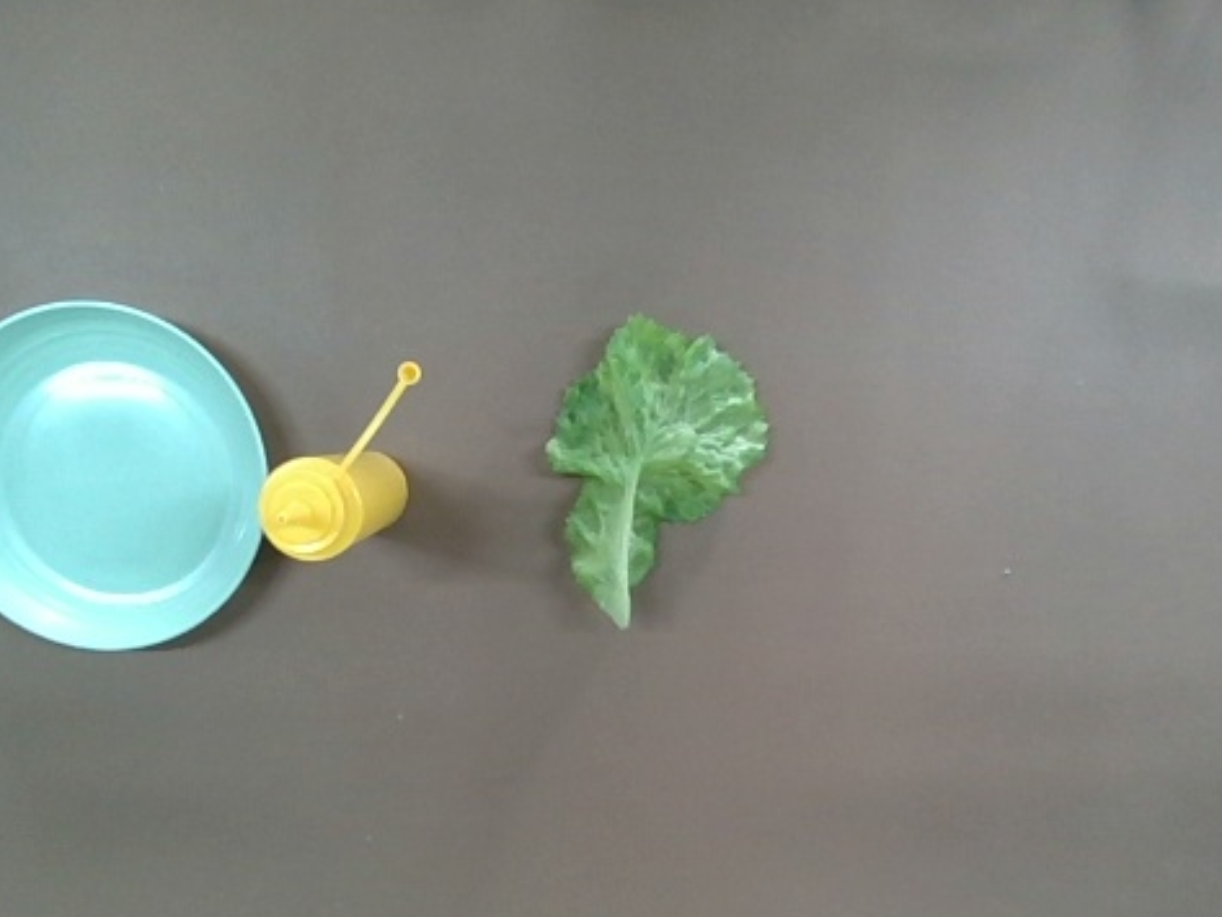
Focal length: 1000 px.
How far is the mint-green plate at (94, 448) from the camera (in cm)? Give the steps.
True span: about 19.8 cm
Edges: (94, 303), (94, 647)
Span in the image = 647 - 303 = 344 px
Depth = focal length * true span / span in the image = 1000 * 19.8 / 344 = 57.6 cm
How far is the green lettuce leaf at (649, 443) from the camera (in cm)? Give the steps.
True span: about 14.0 cm
Edges: (568, 543), (723, 355)
Span in the image = sqrt((723 - 568)^2 + (543 - 355)^2) = 244 px
Depth = focal length * true span / span in the image = 1000 * 14.0 / 244 = 57.4 cm
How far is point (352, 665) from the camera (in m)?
0.61
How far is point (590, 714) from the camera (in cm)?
61.9
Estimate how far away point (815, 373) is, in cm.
58.7
